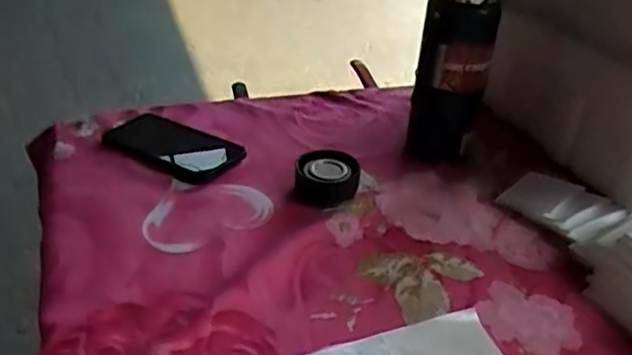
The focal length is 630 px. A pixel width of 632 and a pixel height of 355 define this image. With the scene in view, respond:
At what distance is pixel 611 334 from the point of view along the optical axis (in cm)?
52.2

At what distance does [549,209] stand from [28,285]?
0.93 m

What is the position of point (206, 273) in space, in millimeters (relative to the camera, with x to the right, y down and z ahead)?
(-92, 81, 531)

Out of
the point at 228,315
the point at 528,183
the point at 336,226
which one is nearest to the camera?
the point at 228,315

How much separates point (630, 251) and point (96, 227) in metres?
0.47

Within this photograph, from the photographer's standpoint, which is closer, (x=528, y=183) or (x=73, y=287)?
(x=73, y=287)

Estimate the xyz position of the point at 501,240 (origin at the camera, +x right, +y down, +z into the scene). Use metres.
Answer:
(0.179, 0.061, 0.610)

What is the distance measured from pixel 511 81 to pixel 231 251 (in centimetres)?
41.8

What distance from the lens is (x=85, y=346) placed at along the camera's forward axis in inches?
18.88

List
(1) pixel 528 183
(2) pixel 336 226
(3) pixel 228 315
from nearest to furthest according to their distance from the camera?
1. (3) pixel 228 315
2. (2) pixel 336 226
3. (1) pixel 528 183

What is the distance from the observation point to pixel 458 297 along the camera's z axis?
547mm

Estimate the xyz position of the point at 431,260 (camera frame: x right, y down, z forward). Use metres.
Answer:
(0.106, 0.076, 0.581)

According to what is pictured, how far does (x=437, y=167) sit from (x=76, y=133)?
1.297 ft

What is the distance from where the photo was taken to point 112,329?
494 mm

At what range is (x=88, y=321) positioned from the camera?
49.8 cm

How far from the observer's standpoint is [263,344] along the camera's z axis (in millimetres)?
503

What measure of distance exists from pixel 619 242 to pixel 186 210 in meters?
0.39

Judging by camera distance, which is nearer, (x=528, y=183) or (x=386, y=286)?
(x=386, y=286)

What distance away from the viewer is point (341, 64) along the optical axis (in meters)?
2.12

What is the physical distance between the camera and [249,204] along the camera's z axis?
24.51 inches

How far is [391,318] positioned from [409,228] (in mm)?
128

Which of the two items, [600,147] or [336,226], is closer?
[336,226]

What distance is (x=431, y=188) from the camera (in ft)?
2.19
